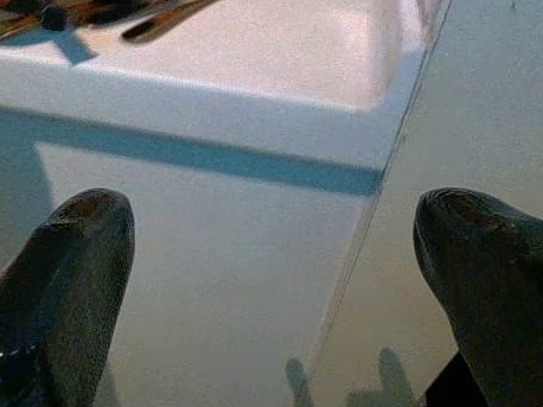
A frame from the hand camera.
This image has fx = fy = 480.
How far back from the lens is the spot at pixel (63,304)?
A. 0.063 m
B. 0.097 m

A.

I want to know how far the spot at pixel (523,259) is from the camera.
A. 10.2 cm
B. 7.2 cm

B.

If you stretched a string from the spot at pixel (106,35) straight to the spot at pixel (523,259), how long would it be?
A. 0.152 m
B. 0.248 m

B.

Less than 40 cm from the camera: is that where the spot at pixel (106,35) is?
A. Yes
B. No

A.

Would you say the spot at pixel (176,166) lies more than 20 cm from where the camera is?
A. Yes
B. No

A.

